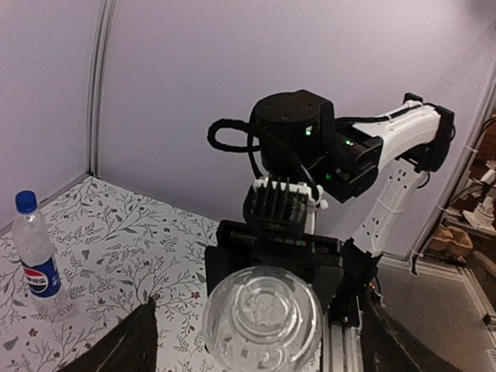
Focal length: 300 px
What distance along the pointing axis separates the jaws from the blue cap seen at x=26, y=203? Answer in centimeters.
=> 19.0
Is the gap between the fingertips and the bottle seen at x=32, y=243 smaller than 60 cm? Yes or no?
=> yes
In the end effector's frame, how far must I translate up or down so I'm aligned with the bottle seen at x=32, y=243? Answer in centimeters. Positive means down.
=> +13.7
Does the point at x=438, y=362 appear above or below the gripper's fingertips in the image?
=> below
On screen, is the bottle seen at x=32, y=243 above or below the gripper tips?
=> above
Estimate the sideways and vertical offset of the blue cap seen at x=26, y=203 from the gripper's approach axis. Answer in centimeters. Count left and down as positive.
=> [+29.3, +8.1]
